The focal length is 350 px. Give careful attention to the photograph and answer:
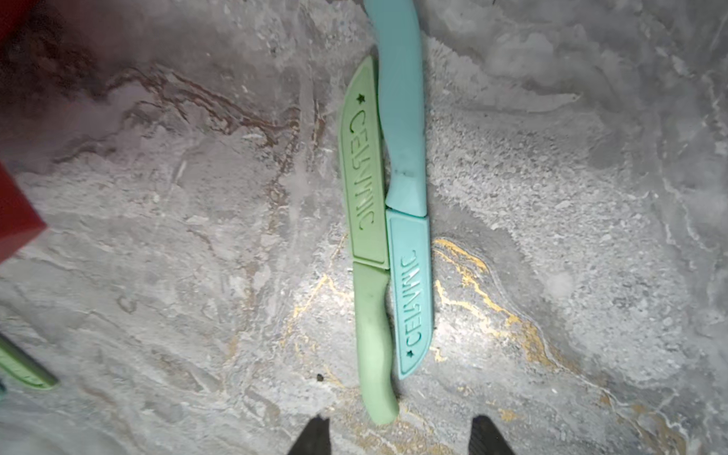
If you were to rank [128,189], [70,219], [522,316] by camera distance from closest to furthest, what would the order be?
[522,316] < [128,189] < [70,219]

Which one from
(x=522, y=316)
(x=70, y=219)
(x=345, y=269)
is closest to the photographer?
(x=522, y=316)

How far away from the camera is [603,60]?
0.124 meters

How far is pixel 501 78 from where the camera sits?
13.8cm

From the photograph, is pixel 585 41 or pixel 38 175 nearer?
pixel 585 41

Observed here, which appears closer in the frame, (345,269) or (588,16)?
(588,16)

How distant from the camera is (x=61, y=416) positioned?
0.993ft

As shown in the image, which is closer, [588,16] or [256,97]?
[588,16]

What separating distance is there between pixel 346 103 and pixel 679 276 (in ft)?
0.518

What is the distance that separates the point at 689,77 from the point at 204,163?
0.703 ft

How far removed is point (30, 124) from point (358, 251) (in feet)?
0.661

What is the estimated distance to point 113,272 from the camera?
23.7 cm

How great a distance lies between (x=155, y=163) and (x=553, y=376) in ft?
0.756

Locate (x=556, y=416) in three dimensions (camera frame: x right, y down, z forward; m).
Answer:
(0.099, 0.090, 0.169)

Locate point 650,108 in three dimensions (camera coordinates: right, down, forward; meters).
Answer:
(0.108, -0.042, 0.123)

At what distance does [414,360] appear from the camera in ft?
0.596

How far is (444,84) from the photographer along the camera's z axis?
0.478 feet

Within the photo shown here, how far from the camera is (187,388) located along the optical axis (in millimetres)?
248

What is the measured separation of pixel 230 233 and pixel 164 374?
119mm

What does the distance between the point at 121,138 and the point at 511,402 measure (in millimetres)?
245

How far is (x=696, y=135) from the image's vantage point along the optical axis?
0.120 meters

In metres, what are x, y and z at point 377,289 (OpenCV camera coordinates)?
(0.007, 0.028, 0.173)

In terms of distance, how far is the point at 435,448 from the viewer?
0.199 meters
